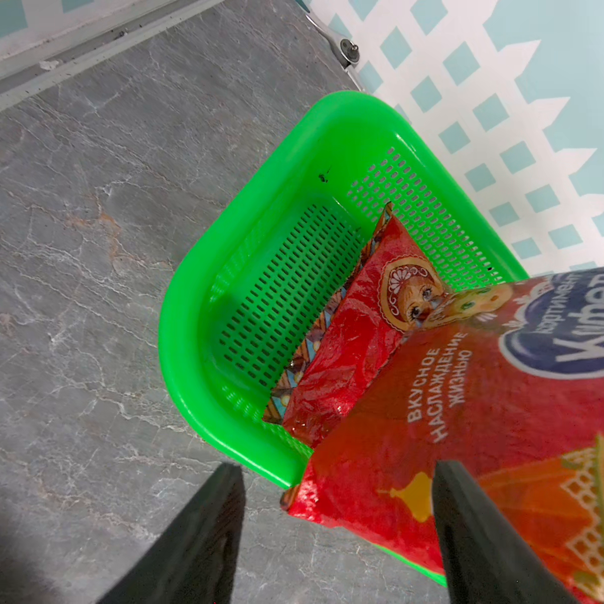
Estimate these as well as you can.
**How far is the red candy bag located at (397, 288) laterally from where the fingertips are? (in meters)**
From here, 0.061 meters to the right.

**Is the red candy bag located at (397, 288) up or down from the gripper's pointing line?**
The gripper should go down.

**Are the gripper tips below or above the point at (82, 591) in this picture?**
The gripper tips appear above the point at (82, 591) in the picture.

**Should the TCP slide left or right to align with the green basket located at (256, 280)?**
I'm going with left.

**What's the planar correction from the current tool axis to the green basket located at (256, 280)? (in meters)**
You'd move 0.067 meters to the left and 0.036 meters down.

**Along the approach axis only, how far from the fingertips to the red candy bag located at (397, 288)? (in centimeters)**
22.4 centimeters from the fingertips.

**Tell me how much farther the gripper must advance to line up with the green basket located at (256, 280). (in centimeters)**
20.7 centimeters.

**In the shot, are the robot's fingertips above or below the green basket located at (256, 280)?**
In the shot, the robot's fingertips are below the green basket located at (256, 280).

